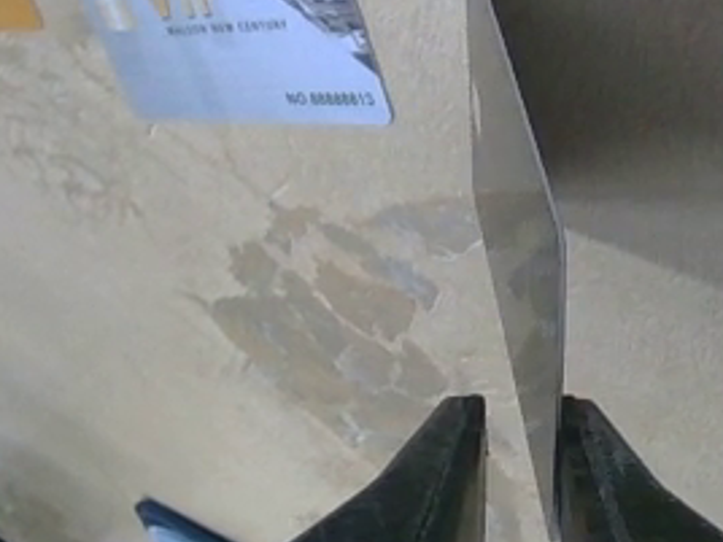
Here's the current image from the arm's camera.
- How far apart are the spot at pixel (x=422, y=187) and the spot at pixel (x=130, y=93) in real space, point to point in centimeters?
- 8.6 cm.
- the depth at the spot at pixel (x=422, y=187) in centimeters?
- 21.7 cm.
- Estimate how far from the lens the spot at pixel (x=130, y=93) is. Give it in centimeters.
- 26.5 cm.
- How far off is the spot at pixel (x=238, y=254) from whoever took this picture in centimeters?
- 27.6 cm.
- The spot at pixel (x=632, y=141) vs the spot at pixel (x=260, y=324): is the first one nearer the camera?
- Yes.
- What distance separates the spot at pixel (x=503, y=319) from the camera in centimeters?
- 22.3 cm.
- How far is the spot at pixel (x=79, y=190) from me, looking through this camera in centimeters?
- 31.1 cm.
